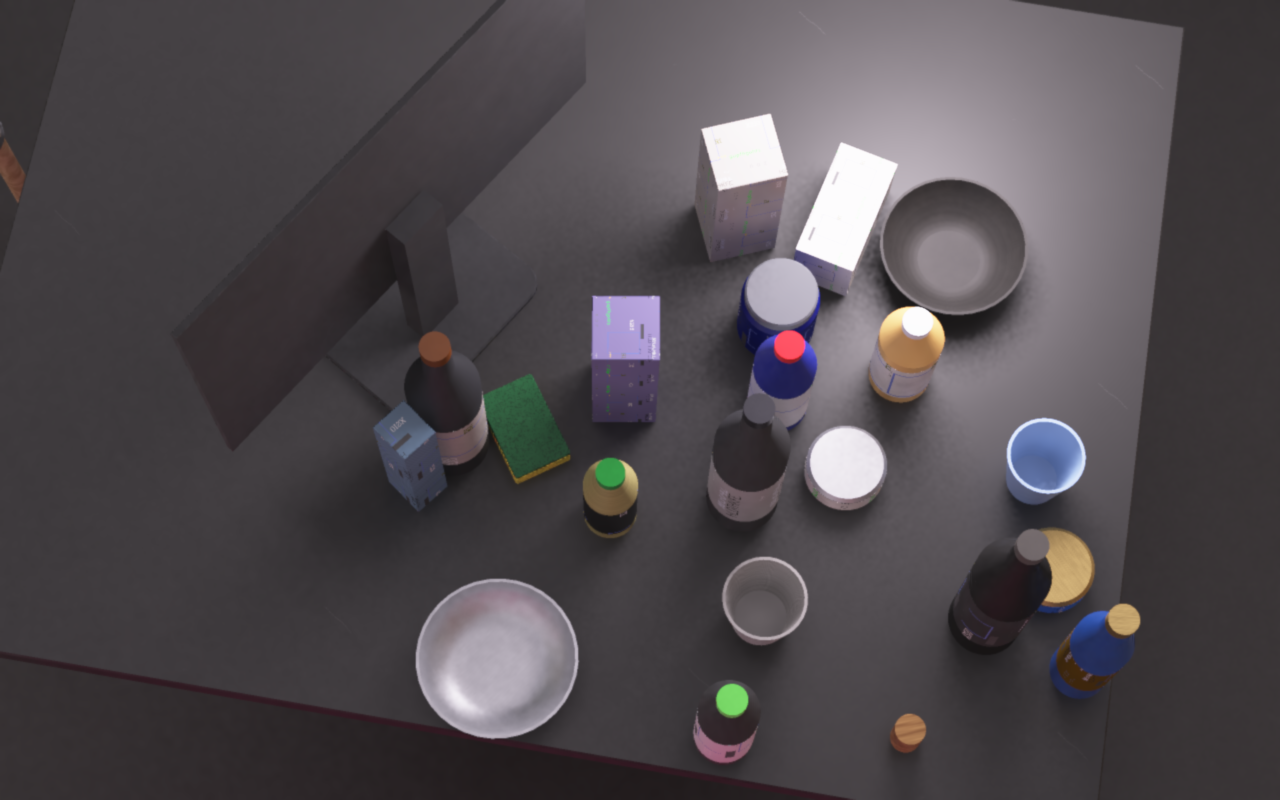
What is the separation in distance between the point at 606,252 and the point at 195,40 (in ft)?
1.73

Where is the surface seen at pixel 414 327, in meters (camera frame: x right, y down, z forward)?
(-0.241, -0.078, 2.564)

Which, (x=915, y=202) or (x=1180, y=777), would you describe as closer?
(x=915, y=202)

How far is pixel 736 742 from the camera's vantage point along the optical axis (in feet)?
7.63

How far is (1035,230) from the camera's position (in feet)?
8.64

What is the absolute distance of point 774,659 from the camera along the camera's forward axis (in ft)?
8.13

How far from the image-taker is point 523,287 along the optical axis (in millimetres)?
2595

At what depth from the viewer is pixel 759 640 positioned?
7.917 ft

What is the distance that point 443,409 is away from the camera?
2.35 meters

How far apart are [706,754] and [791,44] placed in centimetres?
81.6

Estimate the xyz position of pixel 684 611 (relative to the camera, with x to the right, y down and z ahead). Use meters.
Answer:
(0.046, 0.220, 2.494)

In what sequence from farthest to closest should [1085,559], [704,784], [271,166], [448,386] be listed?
[704,784] → [271,166] → [1085,559] → [448,386]

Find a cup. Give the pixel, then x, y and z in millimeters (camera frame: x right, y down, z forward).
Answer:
[1043, 460], at (429, 64, 2547)

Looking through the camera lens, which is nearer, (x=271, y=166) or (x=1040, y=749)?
(x=1040, y=749)

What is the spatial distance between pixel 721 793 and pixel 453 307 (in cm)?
104.4

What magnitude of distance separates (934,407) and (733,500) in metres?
0.28

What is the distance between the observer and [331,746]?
10.998 feet

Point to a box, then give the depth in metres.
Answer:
(844, 217), 2.555 metres

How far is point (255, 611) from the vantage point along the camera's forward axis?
2.49 metres
